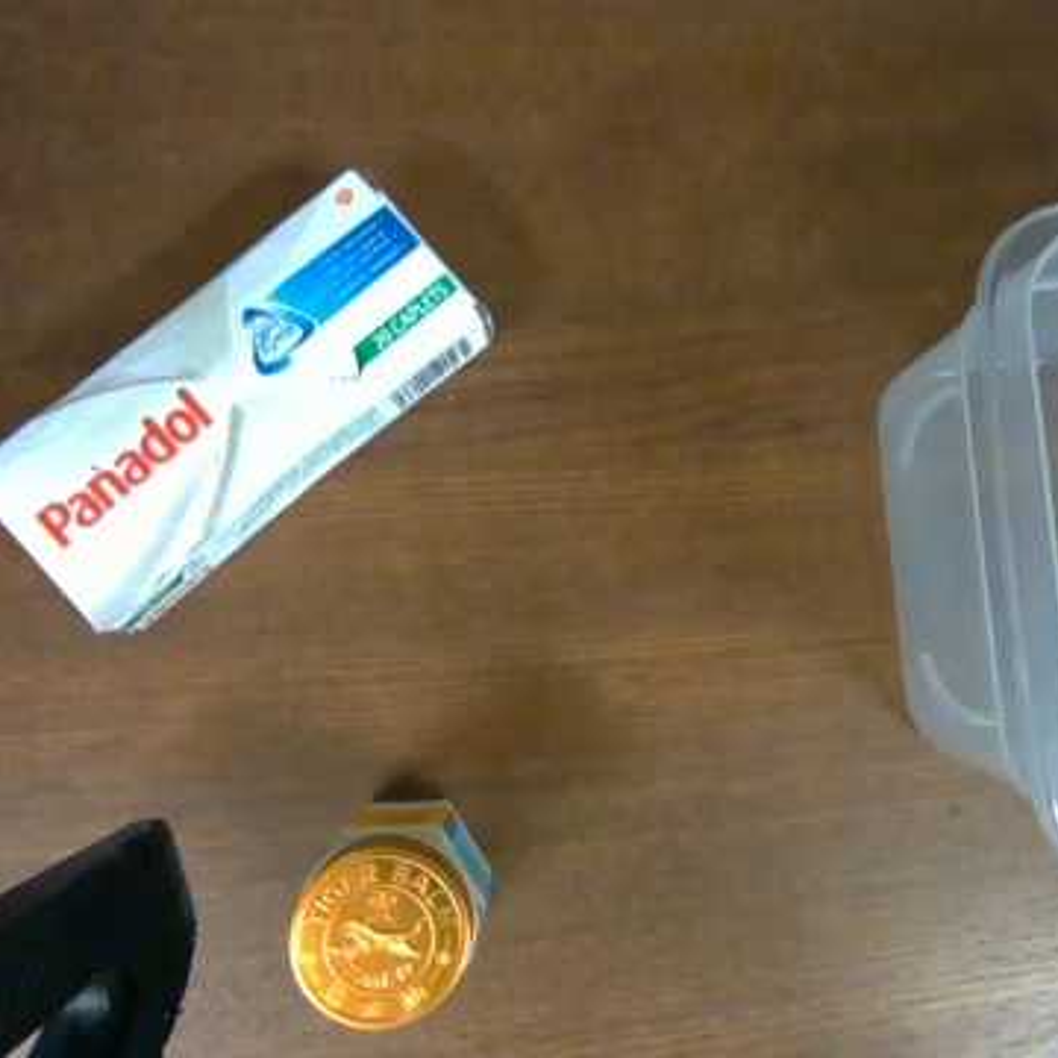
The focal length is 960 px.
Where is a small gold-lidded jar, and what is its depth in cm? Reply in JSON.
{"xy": [398, 891], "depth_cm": 20.5}
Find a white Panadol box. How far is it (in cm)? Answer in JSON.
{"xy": [148, 471], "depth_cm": 22.6}
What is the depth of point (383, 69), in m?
0.27
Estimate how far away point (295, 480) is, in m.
0.24
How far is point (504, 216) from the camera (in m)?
0.27
